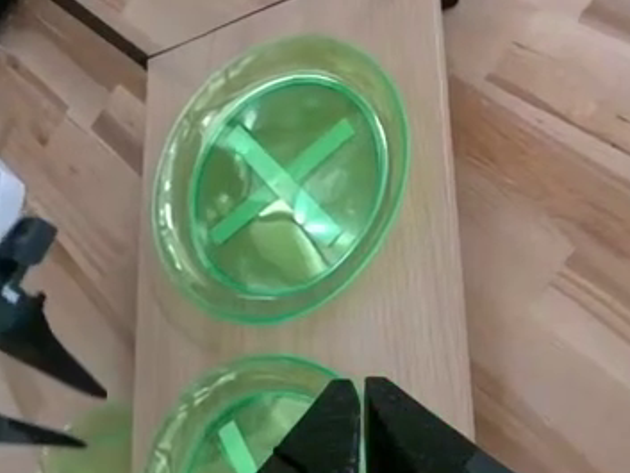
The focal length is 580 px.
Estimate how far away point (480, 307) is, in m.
0.298
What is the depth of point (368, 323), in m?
0.281
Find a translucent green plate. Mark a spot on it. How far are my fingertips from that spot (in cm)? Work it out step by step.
Where the fingertips would meet: at (361, 404), depth: about 10.9 cm
Translucent green plate: at (282, 168), depth: about 31.9 cm
Forward = object depth - fingertip depth = 31.9 - 10.9 = 21.0 cm
Right of the fingertips: about -2.3 cm
Down from the fingertips: about -9.4 cm
Distance = sqrt(forward^2 + right^2 + down^2) = sqrt(21.0^2 + (-2.3)^2 + (-9.4)^2) = 23.1 cm
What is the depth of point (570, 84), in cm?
29.5
